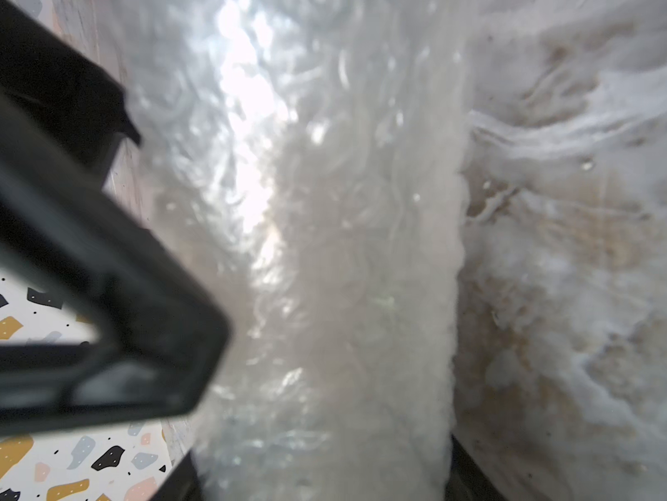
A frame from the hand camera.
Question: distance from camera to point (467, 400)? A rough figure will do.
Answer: 4 in

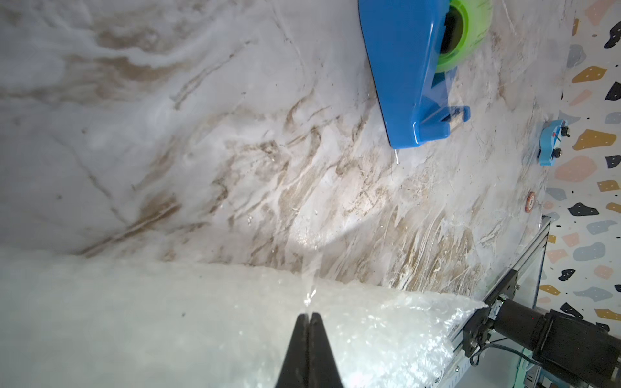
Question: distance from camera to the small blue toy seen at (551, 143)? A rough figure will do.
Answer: 15 in

